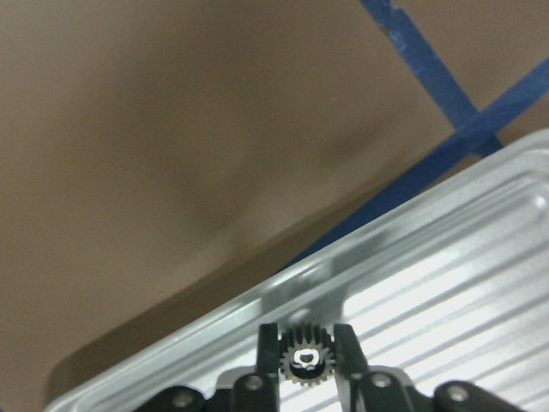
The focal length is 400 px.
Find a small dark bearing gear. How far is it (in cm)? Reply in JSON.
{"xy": [307, 360], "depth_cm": 14.7}
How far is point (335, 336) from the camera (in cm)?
14.2
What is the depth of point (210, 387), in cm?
17.5
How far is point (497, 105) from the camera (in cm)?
14.5
